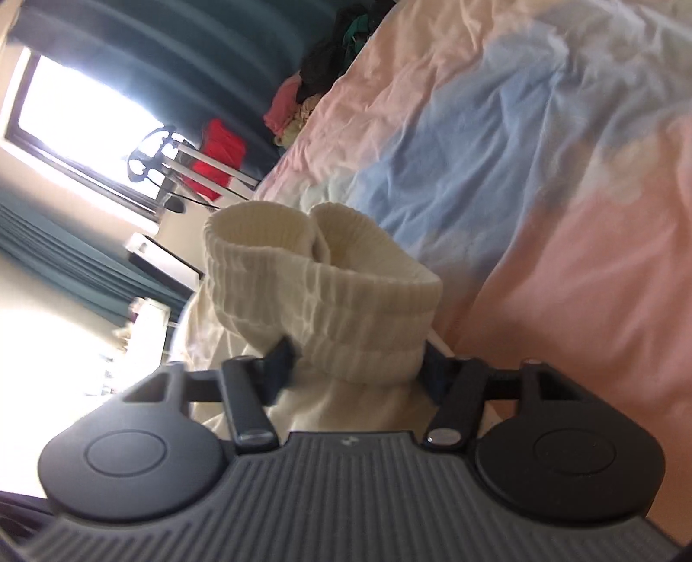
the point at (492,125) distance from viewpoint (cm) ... 24
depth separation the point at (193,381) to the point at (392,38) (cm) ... 36
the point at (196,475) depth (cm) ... 4
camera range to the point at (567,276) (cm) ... 14
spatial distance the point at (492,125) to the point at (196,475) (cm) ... 29
